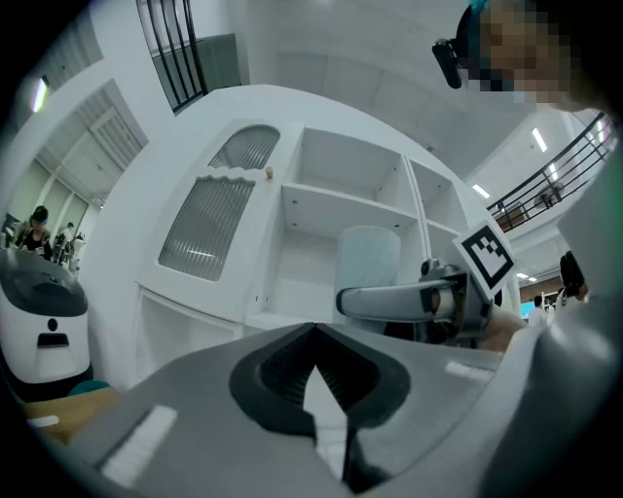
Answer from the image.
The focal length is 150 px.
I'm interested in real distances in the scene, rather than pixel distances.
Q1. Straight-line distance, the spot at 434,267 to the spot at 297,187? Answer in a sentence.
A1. The segment joining the spot at 434,267 and the spot at 297,187 has a length of 32.3 cm.

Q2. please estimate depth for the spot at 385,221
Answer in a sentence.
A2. From where the picture was taken, the spot at 385,221 is about 40.3 cm away.

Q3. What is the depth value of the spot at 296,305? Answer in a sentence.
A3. The range from the camera to the spot at 296,305 is 47.1 cm.

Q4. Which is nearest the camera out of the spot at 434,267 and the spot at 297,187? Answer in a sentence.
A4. Measured from the camera, the closer of the spot at 434,267 and the spot at 297,187 is the spot at 434,267.

